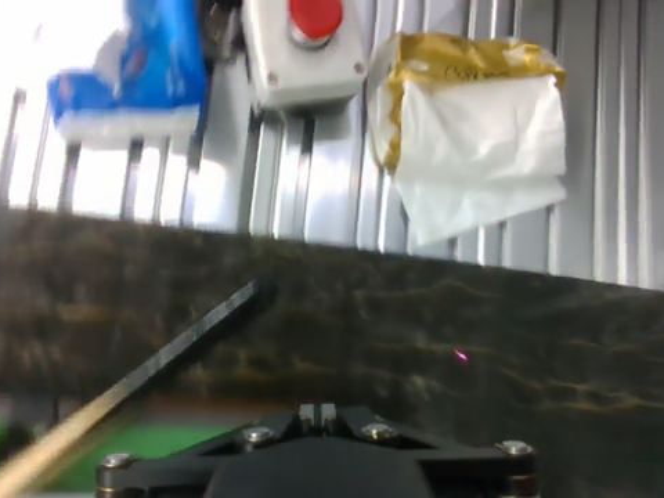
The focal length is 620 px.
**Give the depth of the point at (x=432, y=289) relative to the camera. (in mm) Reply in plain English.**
Estimated at 462 millimeters.

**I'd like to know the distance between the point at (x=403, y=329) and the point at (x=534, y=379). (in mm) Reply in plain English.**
Looks like 107 millimeters.

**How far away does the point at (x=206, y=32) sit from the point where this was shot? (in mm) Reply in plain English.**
About 449 millimeters.

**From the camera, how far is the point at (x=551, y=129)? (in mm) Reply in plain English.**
About 455 millimeters from the camera.

